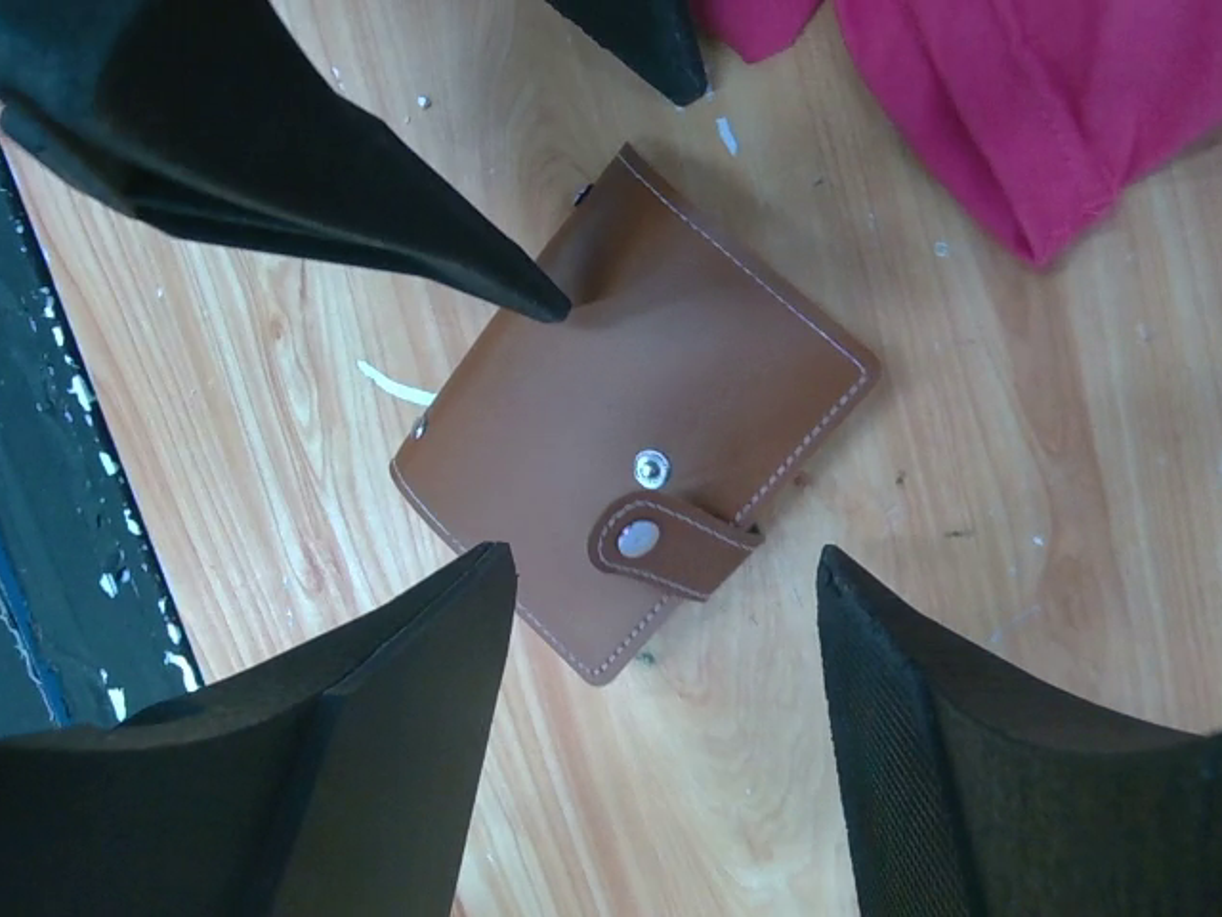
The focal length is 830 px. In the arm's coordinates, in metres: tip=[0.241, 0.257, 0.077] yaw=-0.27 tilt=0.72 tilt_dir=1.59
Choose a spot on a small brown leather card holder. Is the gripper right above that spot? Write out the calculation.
Small brown leather card holder: pixel (621, 425)
Where the gripper would land: (696, 520)
Gap right in the image ≈ -0.021 m
Gap up in the image ≈ 0.018 m
Image right, in the arm's axes = (cos(yaw), sin(yaw)) = (cos(-0.27), sin(-0.27)) = (0.964, -0.267)
Image up, in the arm's axes = (-sin(yaw), cos(yaw)) = (0.267, 0.964)
Move = gap right × image right + gap up × image up = -0.021 × (0.964, -0.267) + 0.018 × (0.267, 0.964) = (-0.015, 0.023) m
Target = tip + move = (0.241, 0.257) + (-0.015, 0.023) = (0.226, 0.280) m
Distance to move = √((-0.015)² + 0.023²) = 0.027 m
Lined up (within 0.02 m)? 0.027 ≥ 0.02, so no
